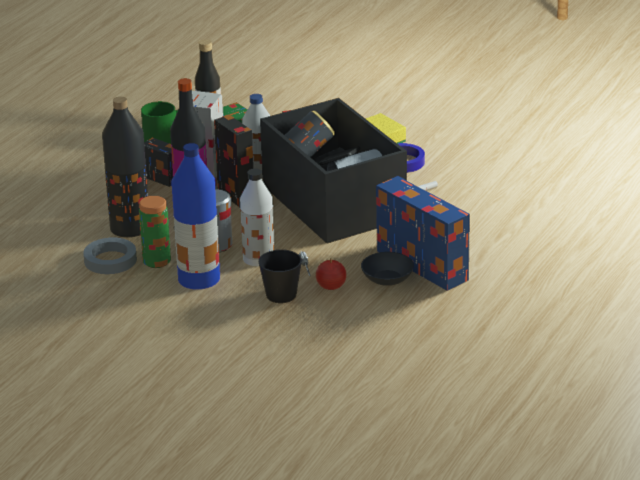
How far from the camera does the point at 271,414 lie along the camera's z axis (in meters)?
3.865

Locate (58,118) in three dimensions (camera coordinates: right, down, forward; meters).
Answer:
(-0.629, -0.292, 4.940)

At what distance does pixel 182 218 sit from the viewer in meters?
4.175

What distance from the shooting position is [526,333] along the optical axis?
4.084m

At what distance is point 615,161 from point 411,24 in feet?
2.905

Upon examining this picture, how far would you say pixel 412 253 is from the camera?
4.273 m

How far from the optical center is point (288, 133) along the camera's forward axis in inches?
178.24

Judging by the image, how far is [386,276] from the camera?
4.274 metres

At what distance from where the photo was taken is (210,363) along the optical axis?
401.7 centimetres

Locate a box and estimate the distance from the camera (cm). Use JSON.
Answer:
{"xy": [233, 156], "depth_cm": 449.3}

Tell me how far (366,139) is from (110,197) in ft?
1.908

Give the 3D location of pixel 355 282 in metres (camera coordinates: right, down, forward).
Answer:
(0.074, 0.088, 4.264)

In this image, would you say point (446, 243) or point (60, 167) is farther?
point (60, 167)

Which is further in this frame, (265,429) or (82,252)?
(82,252)

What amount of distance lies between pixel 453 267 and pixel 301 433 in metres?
0.588

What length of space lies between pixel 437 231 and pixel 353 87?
952 millimetres

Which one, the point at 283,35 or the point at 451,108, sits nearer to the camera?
the point at 451,108

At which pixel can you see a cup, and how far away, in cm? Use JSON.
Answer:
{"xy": [280, 274], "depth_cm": 415.1}

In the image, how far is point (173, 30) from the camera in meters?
5.361
